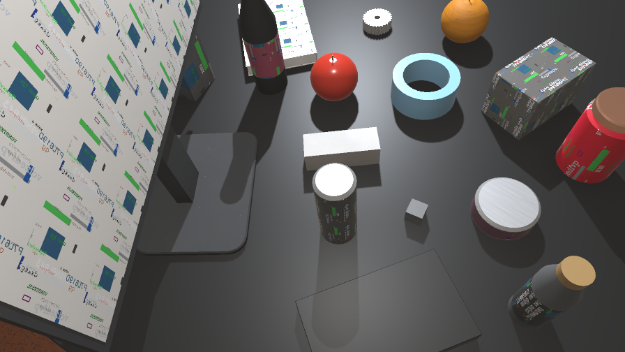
From the lens, the cube at column 416, row 211 is about 57.6 centimetres away.
Ranking the can at column 336, row 202 and the spot at pixel column 476, row 195 by depth, the farther comes out as the spot at pixel column 476, row 195.
The segment joining the box at column 536, row 86 and the cube at column 416, row 211 has a length of 25.5 centimetres.
